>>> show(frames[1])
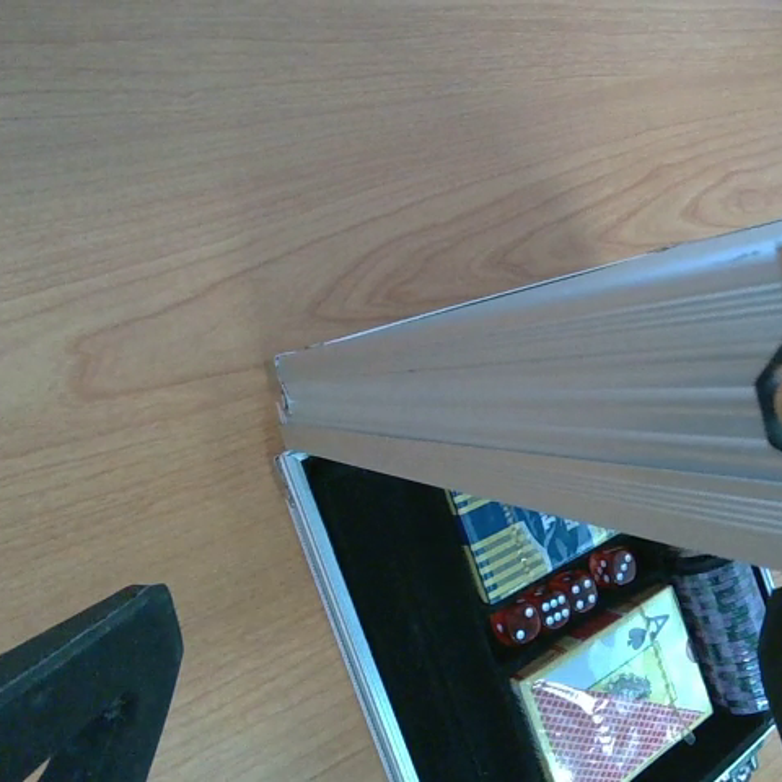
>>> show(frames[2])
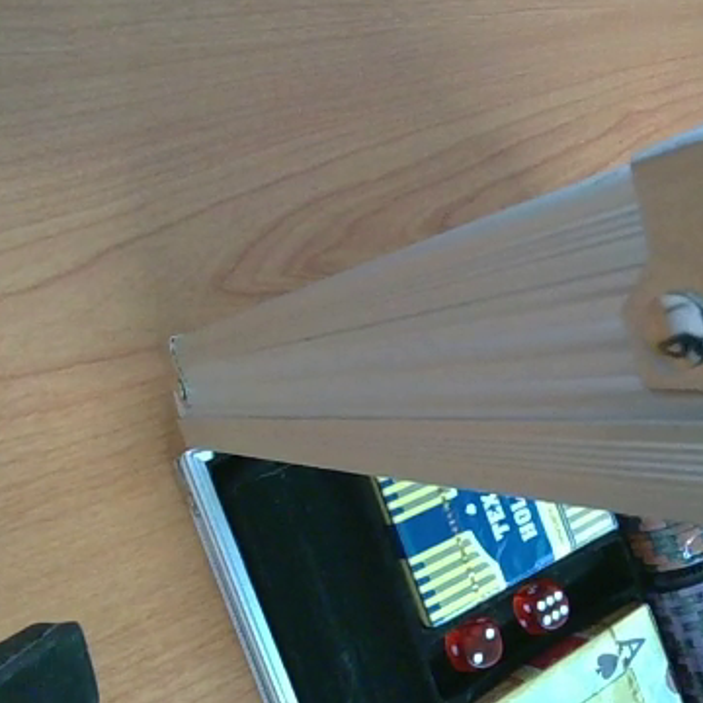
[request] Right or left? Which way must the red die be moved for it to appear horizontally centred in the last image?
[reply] left
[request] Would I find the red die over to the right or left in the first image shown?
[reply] right
